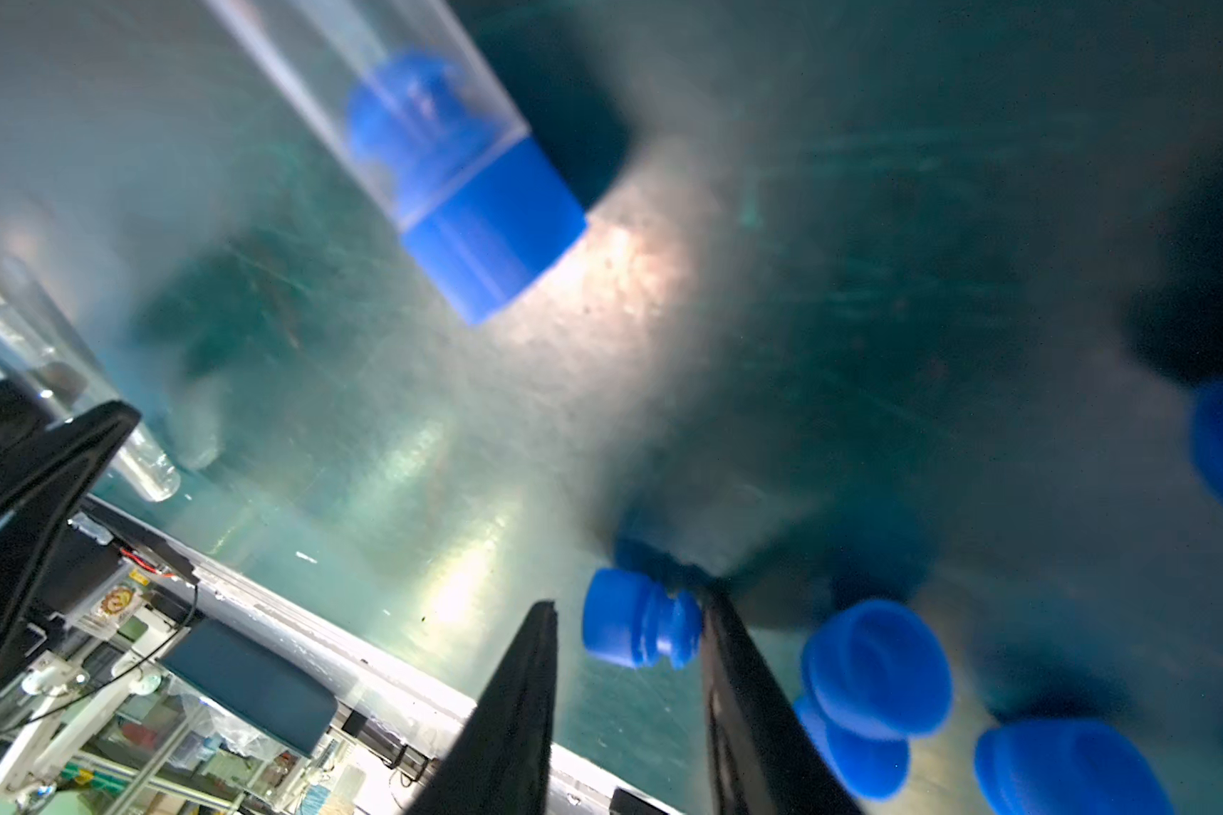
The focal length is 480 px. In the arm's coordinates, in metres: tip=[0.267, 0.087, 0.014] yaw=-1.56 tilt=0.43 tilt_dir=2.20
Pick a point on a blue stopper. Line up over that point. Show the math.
Blue stopper: pixel (640, 626)
Spot straight below the gripper: (622, 632)
Offset right in the picture ≈ 0.004 m
Offset up in the picture ≈ 0.010 m
Picture right, in the arm's axes = (cos(yaw), sin(yaw)) = (cos(-1.56), sin(-1.56)) = (0.011, -1.000)
Picture up, in the arm's axes = (-sin(yaw), cos(yaw)) = (1.000, 0.011)
Move = offset right × picture right + offset up × picture up = 0.004 × (0.011, -1.000) + 0.010 × (1.000, 0.011) = (0.010, -0.004) m
Target = tip + move = (0.267, 0.087) + (0.010, -0.004) = (0.277, 0.083) m
Distance to move = √(0.010² + (-0.004)²) = 0.011 m
Lined up before the move (within 0.02 m)? 0.011 < 0.02, so yes
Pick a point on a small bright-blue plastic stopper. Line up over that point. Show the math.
Small bright-blue plastic stopper: pixel (1048, 766)
Spot straight below the gripper: (622, 632)
Offset right in the picture ≈ 0.061 m
Offset up in the picture ≈ 0.019 m (measured in the arm's xy plane; from this camera angle, the point appears below the landing spot)
Picture right, in the arm's axes = (cos(yaw), sin(yaw)) = (cos(-1.56), sin(-1.56)) = (0.011, -1.000)
Picture up, in the arm's axes = (-sin(yaw), cos(yaw)) = (1.000, 0.011)
Move = offset right × picture right + offset up × picture up = 0.061 × (0.011, -1.000) + 0.019 × (1.000, 0.011) = (0.020, -0.061) m
Target = tip + move = (0.267, 0.087) + (0.020, -0.061) = (0.287, 0.026) m
Distance to move = √(0.020² + (-0.061)²) = 0.064 m
Lined up before the move (within 0.02 m)? 0.064 ≥ 0.02, so no
